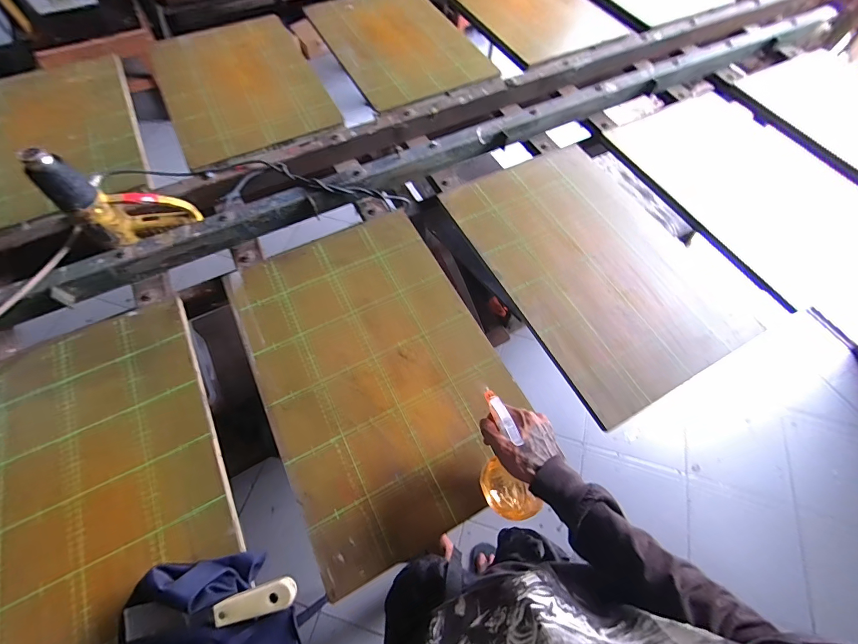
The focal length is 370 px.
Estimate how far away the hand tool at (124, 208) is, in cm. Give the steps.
Edges: (18, 153), (202, 220)
Actual size parallel to the image plane: about 35.2 cm
Apparent size = sqrt((202 - 18)^2 + (220 - 153)^2) = 196 px
Depth = focal length * actual size / apparent size = 370 * 35.2 / 196 = 66.4 cm
